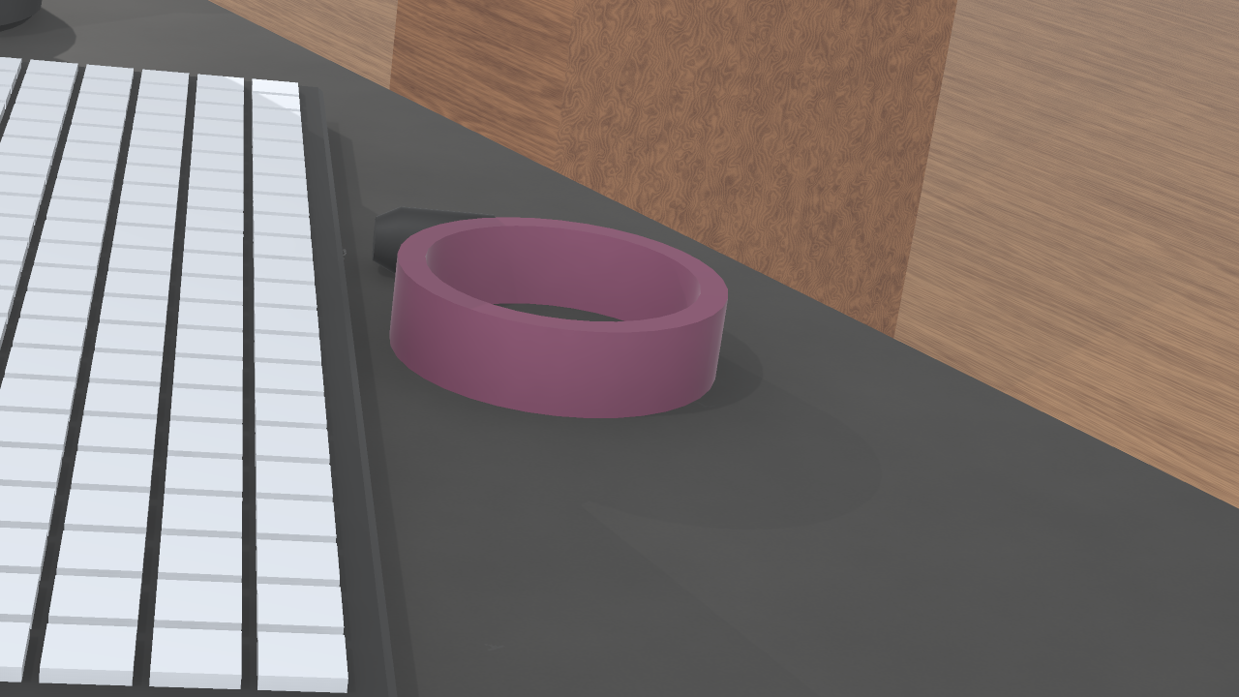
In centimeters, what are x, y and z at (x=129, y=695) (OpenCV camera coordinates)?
(-8.6, 6.1, 38.3)

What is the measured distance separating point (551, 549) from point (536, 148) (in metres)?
1.415

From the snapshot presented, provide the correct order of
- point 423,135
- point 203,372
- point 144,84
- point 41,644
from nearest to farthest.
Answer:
1. point 41,644
2. point 203,372
3. point 144,84
4. point 423,135

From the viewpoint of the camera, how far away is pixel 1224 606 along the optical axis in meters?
0.509

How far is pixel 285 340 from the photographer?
54.1 centimetres

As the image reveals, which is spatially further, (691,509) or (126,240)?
(126,240)

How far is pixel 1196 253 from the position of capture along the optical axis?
10.579ft

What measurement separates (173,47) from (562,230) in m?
0.293

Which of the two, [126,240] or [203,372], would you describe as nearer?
[203,372]

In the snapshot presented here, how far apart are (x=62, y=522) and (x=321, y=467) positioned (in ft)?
0.195

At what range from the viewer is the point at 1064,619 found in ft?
1.613

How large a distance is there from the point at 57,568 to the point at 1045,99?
3776 millimetres

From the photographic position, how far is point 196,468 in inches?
18.35

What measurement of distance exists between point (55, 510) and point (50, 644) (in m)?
0.060

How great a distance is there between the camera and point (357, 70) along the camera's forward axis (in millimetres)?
3581

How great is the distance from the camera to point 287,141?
70.5cm

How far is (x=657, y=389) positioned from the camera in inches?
22.46

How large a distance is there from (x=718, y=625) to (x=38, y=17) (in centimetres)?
52.2

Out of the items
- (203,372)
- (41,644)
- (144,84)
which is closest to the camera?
(41,644)

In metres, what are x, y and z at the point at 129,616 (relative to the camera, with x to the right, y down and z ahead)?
(-0.091, 0.050, 0.403)

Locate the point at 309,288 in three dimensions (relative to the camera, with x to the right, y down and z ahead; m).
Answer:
(-0.082, -0.016, 0.578)

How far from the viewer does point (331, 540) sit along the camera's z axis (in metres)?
0.445
